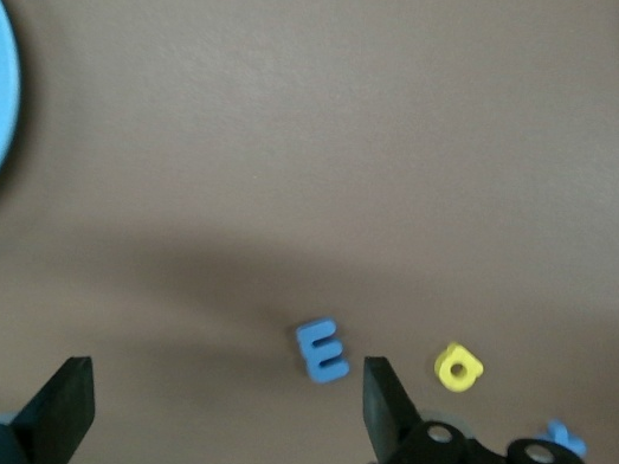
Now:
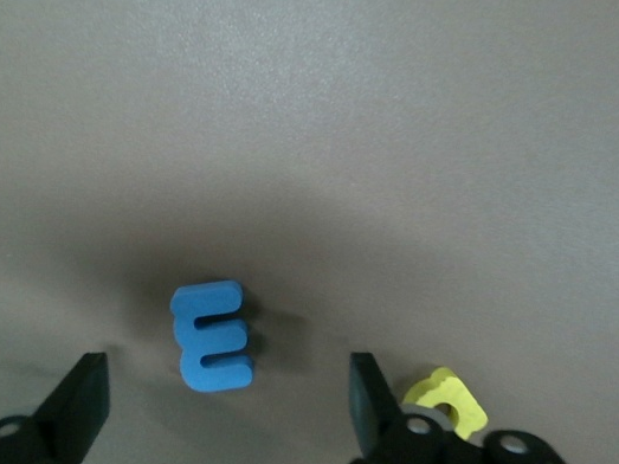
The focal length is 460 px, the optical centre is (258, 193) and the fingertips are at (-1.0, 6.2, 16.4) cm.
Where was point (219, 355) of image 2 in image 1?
[328, 360]
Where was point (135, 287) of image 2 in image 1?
[275, 330]
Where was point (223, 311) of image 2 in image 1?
[326, 336]
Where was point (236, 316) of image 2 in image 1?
[334, 337]
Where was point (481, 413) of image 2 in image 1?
[479, 364]
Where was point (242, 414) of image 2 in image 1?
[346, 392]
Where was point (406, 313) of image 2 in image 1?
[425, 315]
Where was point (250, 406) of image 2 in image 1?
[350, 386]
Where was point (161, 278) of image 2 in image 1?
[290, 320]
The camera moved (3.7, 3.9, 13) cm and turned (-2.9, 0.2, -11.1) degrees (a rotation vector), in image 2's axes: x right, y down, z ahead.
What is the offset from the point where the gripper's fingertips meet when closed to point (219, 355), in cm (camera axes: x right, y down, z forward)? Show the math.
In image 1: (328, 360)
Lens distortion: small
With the camera's turn undone = (328, 360) rotated by (2.9, -0.2, 11.1) degrees = (295, 344)
Parallax in x = 295 - 219 = 76 px
Pixels from centre = 295 - 258 = 37 px
Depth = (focal length · move right - pixels from centre · move ahead) / parallax = (460 · 3.7 - 37 · 13) / 76 = (1702 - 481) / 76 = 1221 / 76 = 16.1 cm
Right of the camera = (x - centre x) · depth / focal length = (219 - 258) · 16.1 / 460 = -1.4 cm
Down from the camera = (y - centre y) · depth / focal length = (355 - 193) · 16.1 / 460 = 5.7 cm
From the fingertips = (right, down, depth) - fingertips = (-1.4, 5.7, 16.1) - (-1.0, 6.2, 16.4) = (-0.4, -0.5, -0.3) cm
Between the fingers? yes
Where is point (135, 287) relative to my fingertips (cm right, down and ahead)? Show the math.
In image 1: (275, 330)
Lens distortion: small
With the camera's turn undone = (275, 330) rotated by (2.9, -0.2, 11.1) degrees = (249, 306)
Parallax in x = 249 - 135 = 114 px
Pixels from centre = 249 - 258 = -9 px
Depth = (focal length · move right - pixels from centre · move ahead) / parallax = (460 · 3.7 - (-9) · 13) / 114 = (1702 - (-117)) / 114 = 1819 / 114 = 16.0 cm
Right of the camera = (x - centre x) · depth / focal length = (135 - 258) · 16.0 / 460 = -4.3 cm
Down from the camera = (y - centre y) · depth / focal length = (287 - 193) · 16.0 / 460 = 3.3 cm
From the fingertips = (right, down, depth) - fingertips = (-4.3, 3.3, 16.0) - (-1.0, 6.2, 16.4) = (-3.3, -2.9, -0.4) cm
Between the fingers? no
